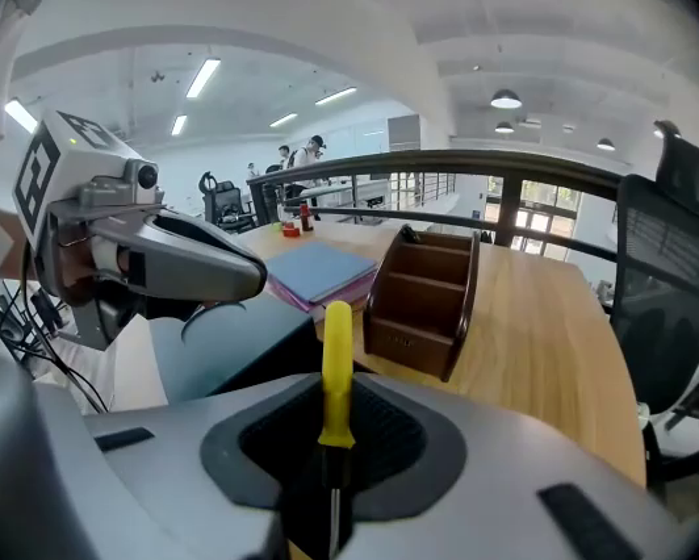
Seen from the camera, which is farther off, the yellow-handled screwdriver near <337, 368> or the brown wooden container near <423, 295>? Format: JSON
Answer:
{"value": "brown wooden container"}
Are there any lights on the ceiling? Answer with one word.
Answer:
Yes
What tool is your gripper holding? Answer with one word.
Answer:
Screwdriver
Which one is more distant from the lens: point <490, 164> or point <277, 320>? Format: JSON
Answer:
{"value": "point <490, 164>"}
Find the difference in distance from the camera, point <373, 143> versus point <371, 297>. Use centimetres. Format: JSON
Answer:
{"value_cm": 434.7}
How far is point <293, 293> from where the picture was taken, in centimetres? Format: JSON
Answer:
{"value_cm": 30.0}
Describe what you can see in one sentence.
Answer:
A gripper holds a yellow-handled tool in front of a wooden table with a brown compartmented organizer and a stack of folders, with another gripper on the left and people standing in the bright room behind a railing.
